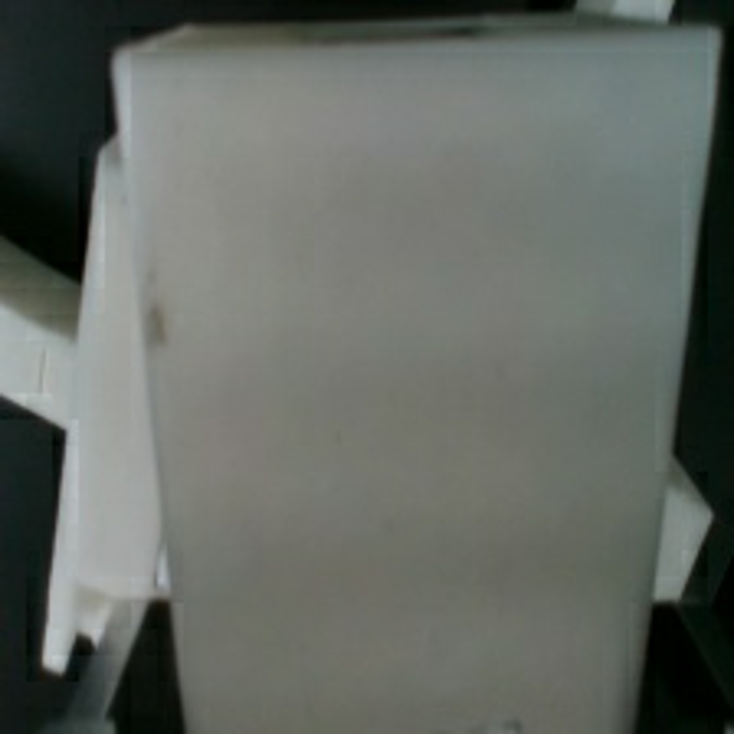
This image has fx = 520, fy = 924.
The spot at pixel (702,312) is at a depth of 25 cm.
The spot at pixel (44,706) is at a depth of 25 cm.
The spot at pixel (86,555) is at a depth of 9 cm.
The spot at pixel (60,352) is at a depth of 20 cm.
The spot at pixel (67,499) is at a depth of 9 cm.
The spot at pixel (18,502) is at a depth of 23 cm.
